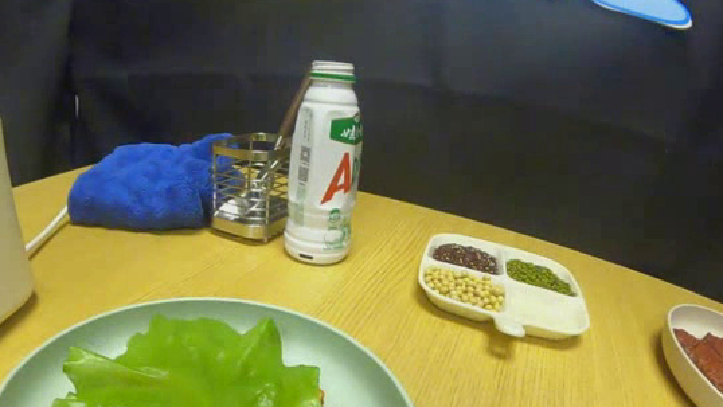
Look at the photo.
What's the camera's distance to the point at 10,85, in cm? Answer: 78.2 centimeters, roughly.
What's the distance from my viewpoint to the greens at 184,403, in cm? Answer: Around 15.0 centimeters.
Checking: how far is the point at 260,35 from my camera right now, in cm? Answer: Approximately 68.9 centimeters.
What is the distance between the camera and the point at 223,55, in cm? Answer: About 72.7 centimeters from the camera.
